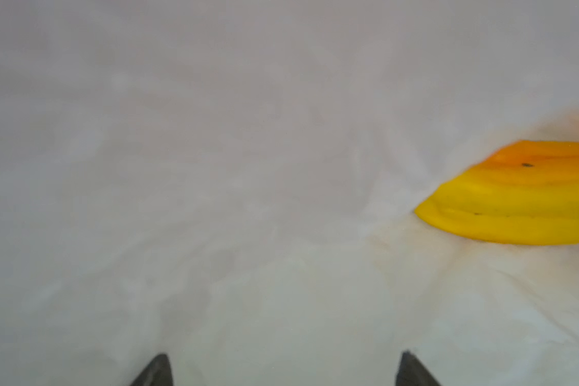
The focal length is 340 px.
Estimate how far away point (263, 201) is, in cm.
24.1
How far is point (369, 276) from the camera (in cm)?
20.1
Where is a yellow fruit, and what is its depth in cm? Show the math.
Pixel: (538, 195)
Opposite edges: (534, 244), (538, 141)
Size in the image = sqrt((538 - 534)^2 + (244 - 141)^2) = 103 px
Real size ≈ 5.7 cm
Distance = focal length * real size / size in the image = 340 * 5.7 / 103 = 18.8 cm
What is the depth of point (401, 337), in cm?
18.0
